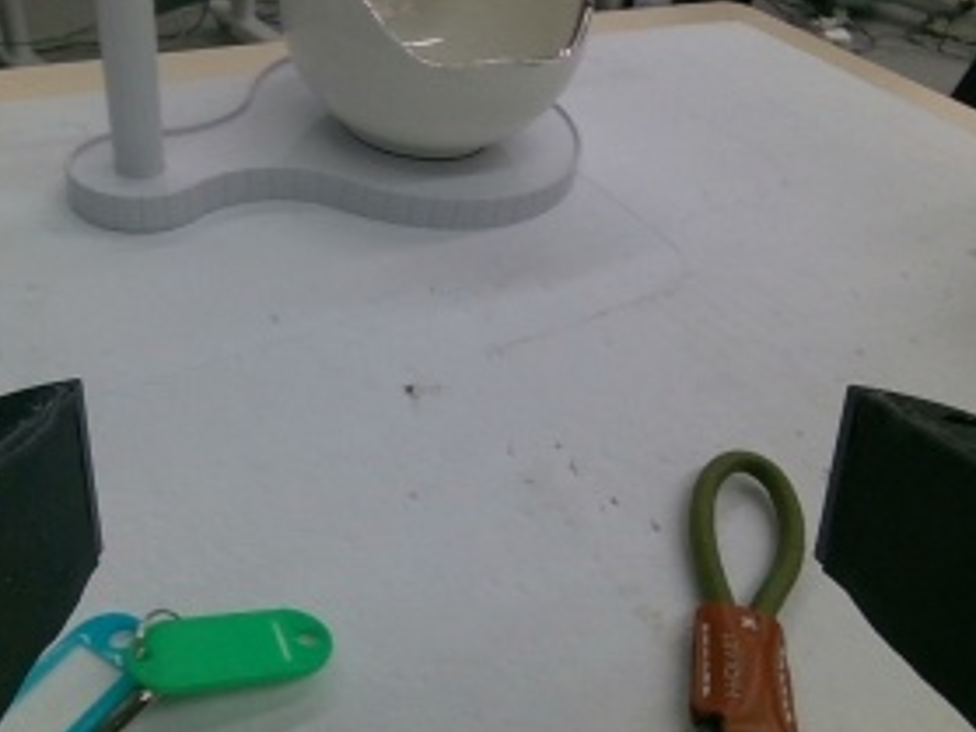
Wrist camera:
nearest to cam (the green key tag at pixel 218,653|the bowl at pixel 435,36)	the green key tag
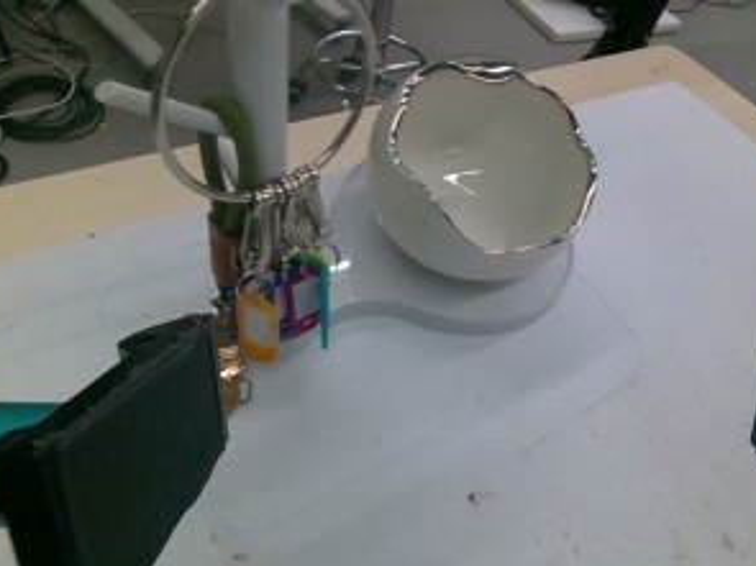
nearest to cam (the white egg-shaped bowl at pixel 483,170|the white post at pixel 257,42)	the white post
